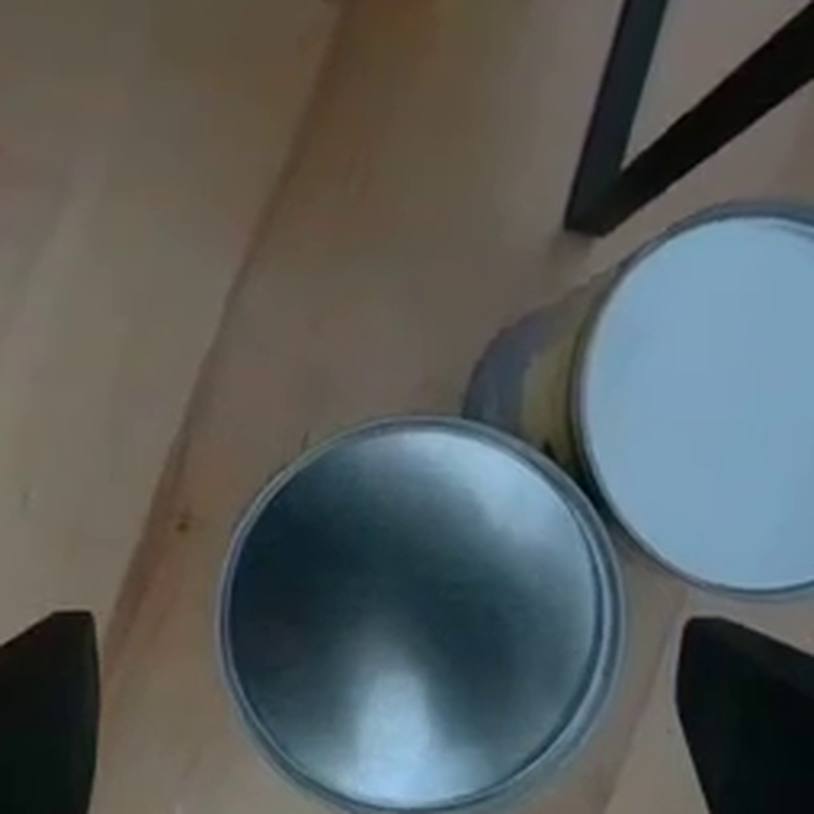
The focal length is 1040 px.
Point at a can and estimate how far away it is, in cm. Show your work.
Pixel: (424, 620)
Edge pixels: (219, 618), (620, 618)
Span in pixels = 620 - 219 = 401 px
Actual span ≈ 6.8 cm
Distance = focal length * actual span / span in pixels = 1040 * 6.8 / 401 = 17.6 cm
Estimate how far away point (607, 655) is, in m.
0.177
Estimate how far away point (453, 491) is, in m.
0.174
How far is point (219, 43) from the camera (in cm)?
26.5
